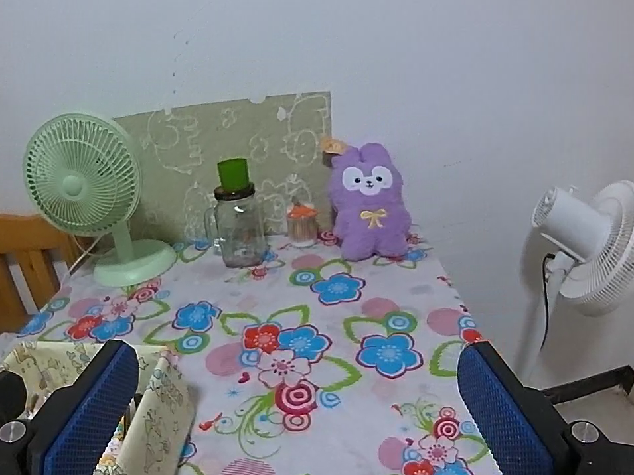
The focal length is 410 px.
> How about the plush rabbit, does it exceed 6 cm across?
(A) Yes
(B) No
(A) Yes
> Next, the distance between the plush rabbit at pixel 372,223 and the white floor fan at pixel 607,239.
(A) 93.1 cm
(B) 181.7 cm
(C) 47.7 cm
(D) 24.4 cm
(C) 47.7 cm
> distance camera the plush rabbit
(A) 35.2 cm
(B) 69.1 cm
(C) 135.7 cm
(B) 69.1 cm
